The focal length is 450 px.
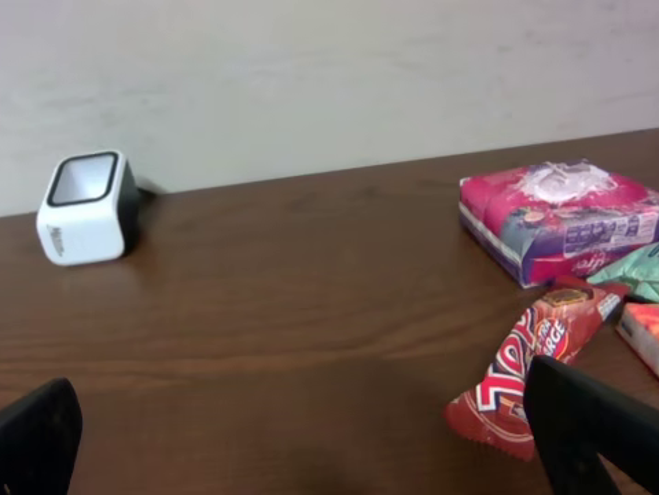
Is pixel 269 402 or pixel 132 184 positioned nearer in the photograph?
pixel 269 402

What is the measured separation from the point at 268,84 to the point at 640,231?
39.9cm

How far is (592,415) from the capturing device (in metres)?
0.08

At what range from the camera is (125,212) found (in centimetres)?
47.0

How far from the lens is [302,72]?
0.53 meters

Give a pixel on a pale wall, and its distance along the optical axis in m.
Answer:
(293, 69), 0.525 m

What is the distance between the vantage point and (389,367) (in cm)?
31.7

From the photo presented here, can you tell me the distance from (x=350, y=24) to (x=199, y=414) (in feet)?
1.43

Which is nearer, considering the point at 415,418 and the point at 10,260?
the point at 415,418

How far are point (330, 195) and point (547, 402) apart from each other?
475 millimetres

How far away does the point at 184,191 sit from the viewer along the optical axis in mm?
599

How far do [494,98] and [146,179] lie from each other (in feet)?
1.51

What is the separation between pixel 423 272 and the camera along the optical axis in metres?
0.41

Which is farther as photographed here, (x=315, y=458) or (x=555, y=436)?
(x=315, y=458)

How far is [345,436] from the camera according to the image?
0.27 meters

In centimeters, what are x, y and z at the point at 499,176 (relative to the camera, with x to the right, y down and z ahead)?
(15.6, -6.6, 42.9)

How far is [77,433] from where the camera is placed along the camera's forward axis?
88mm

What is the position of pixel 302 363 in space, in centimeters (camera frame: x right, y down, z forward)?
(-2.0, 8.5, 32.6)
